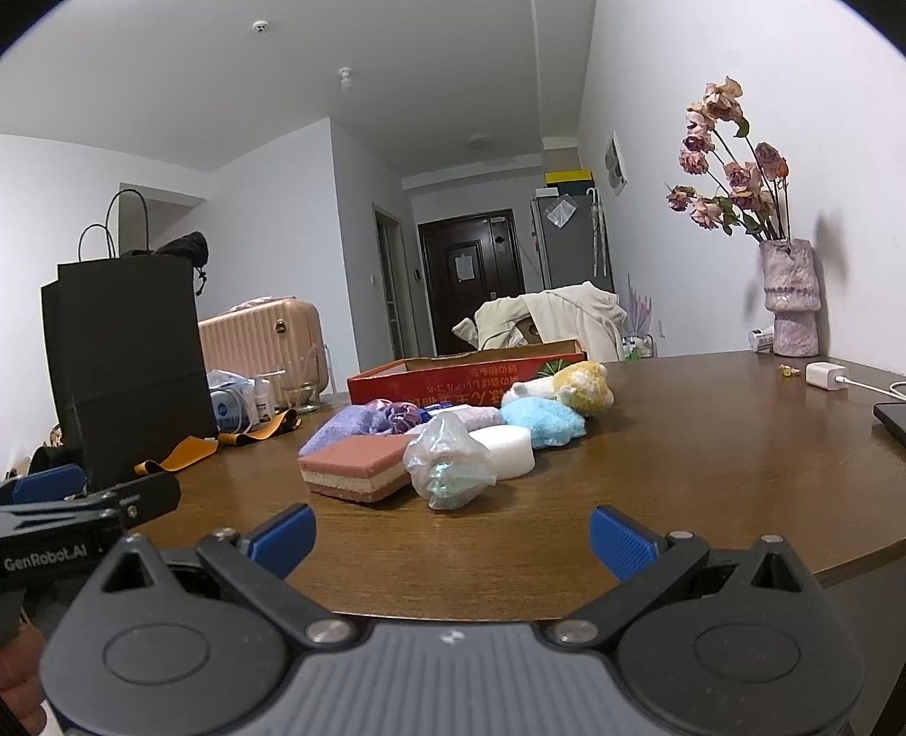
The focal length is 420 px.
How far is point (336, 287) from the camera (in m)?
2.99
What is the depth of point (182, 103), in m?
1.83
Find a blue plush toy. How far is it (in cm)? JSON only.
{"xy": [552, 423], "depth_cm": 38.4}
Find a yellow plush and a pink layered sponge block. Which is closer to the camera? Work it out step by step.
Yellow plush: pixel (580, 386), depth ≈ 40.0 cm
Pink layered sponge block: pixel (360, 469), depth ≈ 30.5 cm
Depths: 30.5 < 40.0
Answer: pink layered sponge block
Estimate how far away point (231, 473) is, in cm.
45.7
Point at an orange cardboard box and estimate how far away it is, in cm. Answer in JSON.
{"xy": [476, 379], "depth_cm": 53.4}
